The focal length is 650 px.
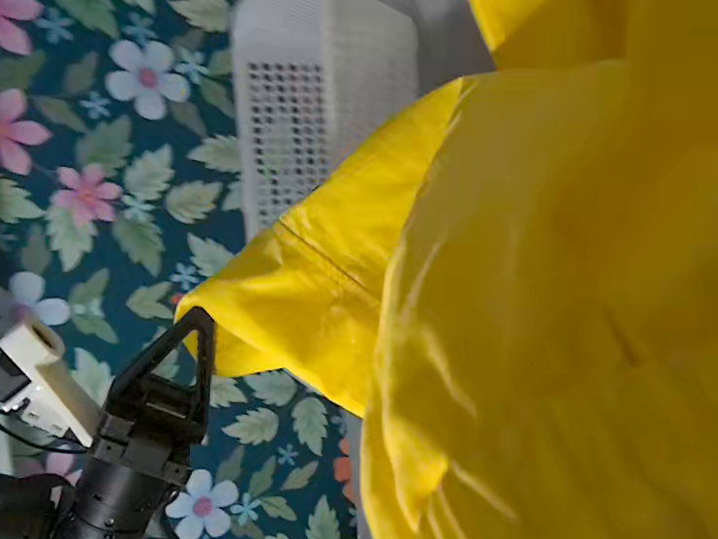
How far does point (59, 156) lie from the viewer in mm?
825

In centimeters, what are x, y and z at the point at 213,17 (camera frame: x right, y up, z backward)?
(-17.5, 29.6, -90.6)

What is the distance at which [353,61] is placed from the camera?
1.787ft

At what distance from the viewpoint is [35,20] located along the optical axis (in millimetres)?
824

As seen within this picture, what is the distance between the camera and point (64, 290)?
32.23 inches

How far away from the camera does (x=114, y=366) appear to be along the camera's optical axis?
0.83m

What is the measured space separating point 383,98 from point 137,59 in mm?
421

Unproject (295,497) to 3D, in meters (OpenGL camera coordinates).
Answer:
(-0.082, -0.303, -0.907)

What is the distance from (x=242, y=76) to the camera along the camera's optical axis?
2.475 ft

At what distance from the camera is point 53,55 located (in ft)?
2.72

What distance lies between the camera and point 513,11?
1.015 feet

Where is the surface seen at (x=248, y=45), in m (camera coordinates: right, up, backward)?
(-0.109, 0.220, -0.747)

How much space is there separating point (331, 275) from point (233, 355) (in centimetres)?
11.3

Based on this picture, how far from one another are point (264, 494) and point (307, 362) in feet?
1.68

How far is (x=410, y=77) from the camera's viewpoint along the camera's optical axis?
60.2 centimetres

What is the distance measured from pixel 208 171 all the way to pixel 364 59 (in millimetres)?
392
